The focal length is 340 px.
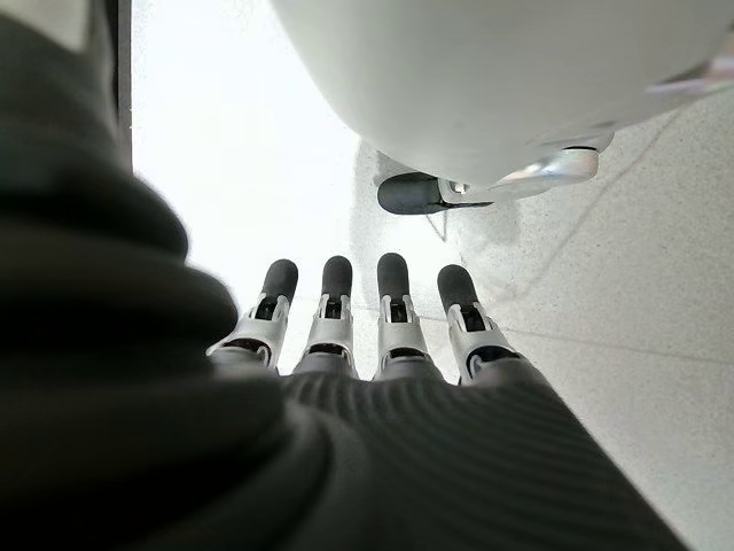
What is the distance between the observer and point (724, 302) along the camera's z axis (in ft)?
1.074
